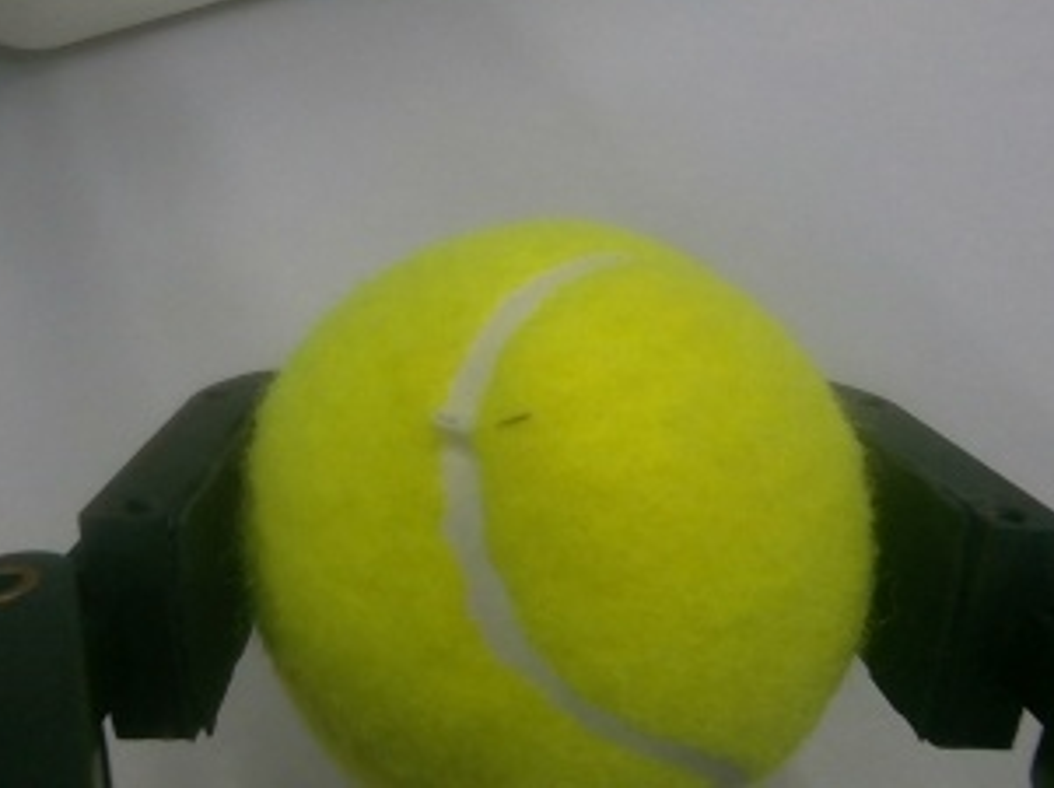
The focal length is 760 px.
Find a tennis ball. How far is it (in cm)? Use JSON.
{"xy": [562, 551], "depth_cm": 6.2}
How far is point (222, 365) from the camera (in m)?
0.155
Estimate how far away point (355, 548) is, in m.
0.065
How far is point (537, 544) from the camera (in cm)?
6.2
